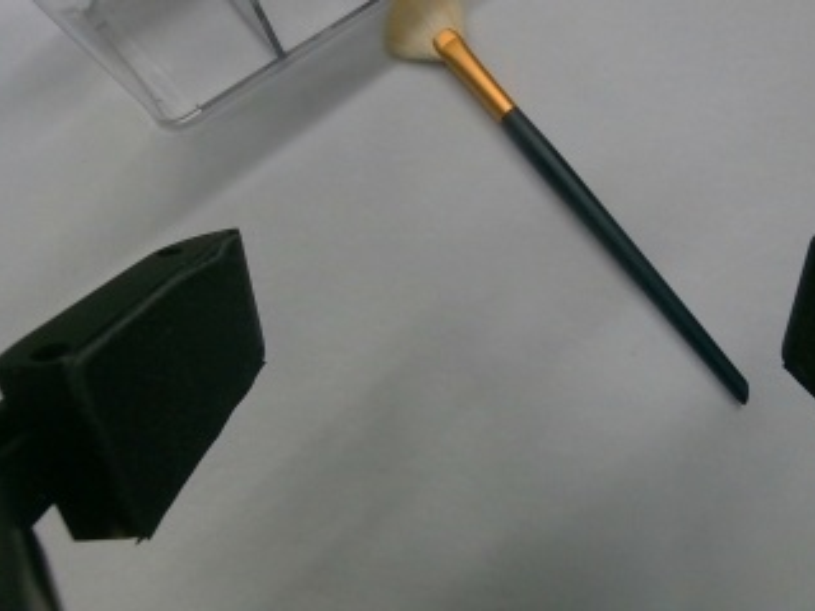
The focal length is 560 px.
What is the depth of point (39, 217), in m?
0.165
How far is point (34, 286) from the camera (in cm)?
16.0
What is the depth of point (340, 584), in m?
0.144
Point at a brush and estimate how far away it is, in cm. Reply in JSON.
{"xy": [418, 39], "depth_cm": 17.8}
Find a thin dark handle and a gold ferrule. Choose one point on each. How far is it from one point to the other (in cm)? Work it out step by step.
Thin dark handle: at (525, 136), depth ~ 17.0 cm
Gold ferrule: at (452, 47), depth ~ 17.5 cm
Difference in the image plane ~ 3.8 cm
Depth difference = 17.5 - 17.0 = 0.5 cm
Straight-line distance = sqrt(difference in the image plane**2 + depth difference**2) = sqrt(3.8**2 + 0.5**2) = 3.8 cm
